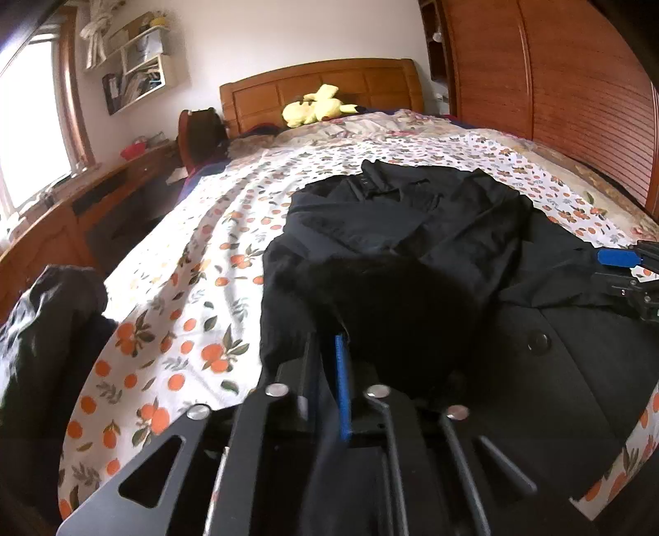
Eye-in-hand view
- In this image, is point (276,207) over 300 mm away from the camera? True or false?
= True
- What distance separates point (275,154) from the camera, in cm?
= 106.4
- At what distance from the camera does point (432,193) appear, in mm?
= 439
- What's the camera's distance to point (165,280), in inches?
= 12.6
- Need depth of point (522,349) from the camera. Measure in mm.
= 166
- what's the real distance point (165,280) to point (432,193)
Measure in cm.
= 48.4
